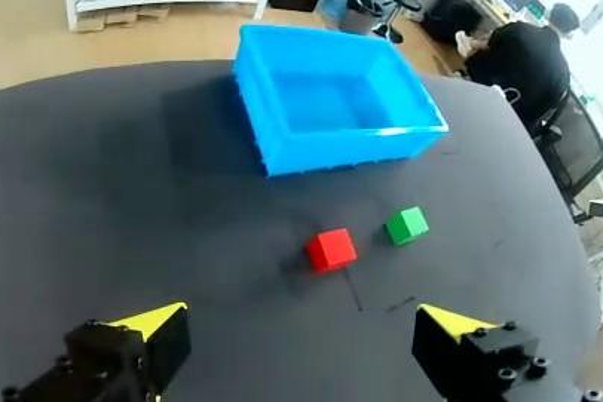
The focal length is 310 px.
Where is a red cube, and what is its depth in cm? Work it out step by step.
Location: (331, 251)
Edge pixels: (324, 232), (336, 267)
Span in pixels = √((336 − 324)² + (267 − 232)²) = 37 px
Physical span ≈ 3.2 cm
Depth = focal length × physical span ÷ span in pixels = 310 × 3.2 ÷ 37 = 26.8 cm
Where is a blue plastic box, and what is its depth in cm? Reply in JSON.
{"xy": [331, 98], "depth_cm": 40.0}
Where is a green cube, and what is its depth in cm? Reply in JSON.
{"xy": [407, 224], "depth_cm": 30.9}
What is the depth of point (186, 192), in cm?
27.7
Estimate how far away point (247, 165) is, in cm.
31.2
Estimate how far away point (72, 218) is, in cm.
22.4
